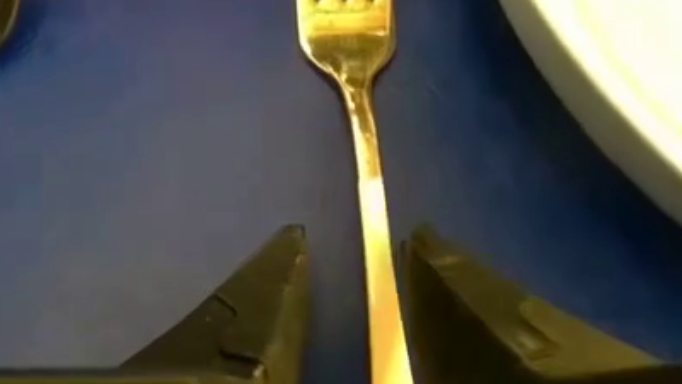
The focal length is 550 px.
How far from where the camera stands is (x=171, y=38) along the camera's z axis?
0.134 meters

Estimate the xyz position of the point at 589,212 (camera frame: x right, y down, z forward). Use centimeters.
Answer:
(5.6, 0.4, 12.9)

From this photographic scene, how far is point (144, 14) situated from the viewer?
0.136 m

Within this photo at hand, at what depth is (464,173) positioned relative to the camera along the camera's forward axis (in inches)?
5.06

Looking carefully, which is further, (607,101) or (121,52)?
(121,52)

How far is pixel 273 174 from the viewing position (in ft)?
0.405

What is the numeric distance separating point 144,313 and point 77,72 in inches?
2.35

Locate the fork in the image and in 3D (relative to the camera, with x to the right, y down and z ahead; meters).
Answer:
(350,60), at (0.002, -0.032, 0.132)

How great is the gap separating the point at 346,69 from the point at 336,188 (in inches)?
1.17

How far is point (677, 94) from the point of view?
5.45 inches

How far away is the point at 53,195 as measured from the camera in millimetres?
116

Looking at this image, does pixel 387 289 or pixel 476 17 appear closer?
pixel 387 289

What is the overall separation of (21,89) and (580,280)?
0.133m

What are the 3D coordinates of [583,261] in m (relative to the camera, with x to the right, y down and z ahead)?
(0.053, 0.015, 0.125)

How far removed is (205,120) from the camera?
126mm

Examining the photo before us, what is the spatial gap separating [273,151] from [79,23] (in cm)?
6.0

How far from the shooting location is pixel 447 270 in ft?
0.275
